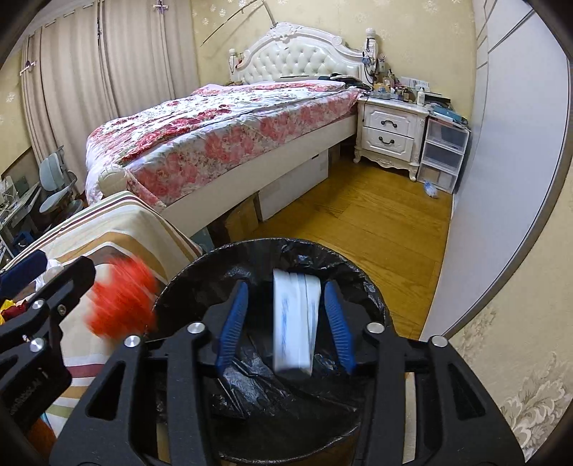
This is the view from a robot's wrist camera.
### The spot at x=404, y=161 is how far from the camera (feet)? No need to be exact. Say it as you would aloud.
Five feet.

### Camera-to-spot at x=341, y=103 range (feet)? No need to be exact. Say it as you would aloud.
Four feet.

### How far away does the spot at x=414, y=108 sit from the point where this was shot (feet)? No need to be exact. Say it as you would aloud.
Four feet.

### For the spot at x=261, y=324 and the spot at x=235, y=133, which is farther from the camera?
The spot at x=235, y=133.

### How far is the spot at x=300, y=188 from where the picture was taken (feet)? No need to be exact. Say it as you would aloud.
Four feet.

